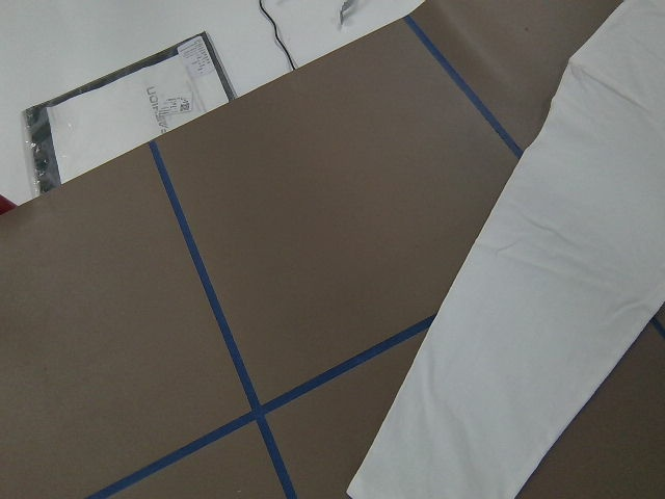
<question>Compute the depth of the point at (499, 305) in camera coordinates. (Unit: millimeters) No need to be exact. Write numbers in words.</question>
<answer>five hundred eleven millimetres</answer>
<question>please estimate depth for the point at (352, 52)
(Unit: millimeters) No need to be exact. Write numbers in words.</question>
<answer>six hundred seventy-eight millimetres</answer>
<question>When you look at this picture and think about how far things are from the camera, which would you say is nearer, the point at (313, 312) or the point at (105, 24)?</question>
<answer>the point at (313, 312)</answer>
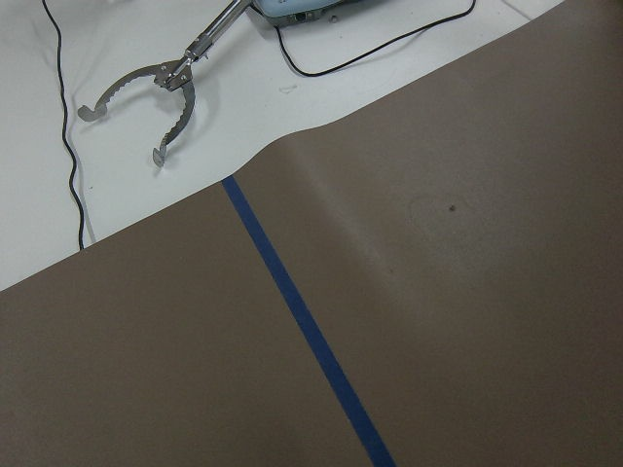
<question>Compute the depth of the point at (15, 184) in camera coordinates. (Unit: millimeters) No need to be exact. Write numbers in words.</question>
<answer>five hundred twenty-eight millimetres</answer>
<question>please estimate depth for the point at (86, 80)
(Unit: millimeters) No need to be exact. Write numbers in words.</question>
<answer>six hundred nine millimetres</answer>
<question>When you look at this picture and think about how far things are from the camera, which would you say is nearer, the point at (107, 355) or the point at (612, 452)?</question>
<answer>the point at (612, 452)</answer>
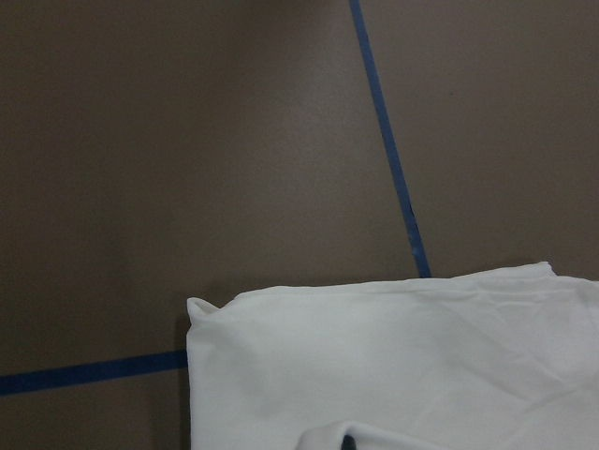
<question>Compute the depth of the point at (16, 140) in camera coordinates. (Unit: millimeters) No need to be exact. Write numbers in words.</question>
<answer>two hundred seventy-one millimetres</answer>
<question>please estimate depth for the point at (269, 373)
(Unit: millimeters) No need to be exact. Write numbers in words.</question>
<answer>two hundred sixty millimetres</answer>
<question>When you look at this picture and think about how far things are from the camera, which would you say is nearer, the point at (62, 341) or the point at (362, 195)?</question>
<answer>the point at (62, 341)</answer>
